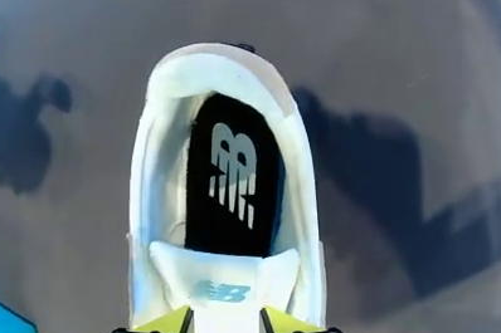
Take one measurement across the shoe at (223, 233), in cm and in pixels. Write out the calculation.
True size ≈ 8.7 cm
Endpoints: (128, 236), (317, 232)
Size in the image = √((317 − 128)² + (236 − 232)²) = 189 px
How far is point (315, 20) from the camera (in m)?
0.169
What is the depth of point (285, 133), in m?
0.101
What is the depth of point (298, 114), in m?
0.100
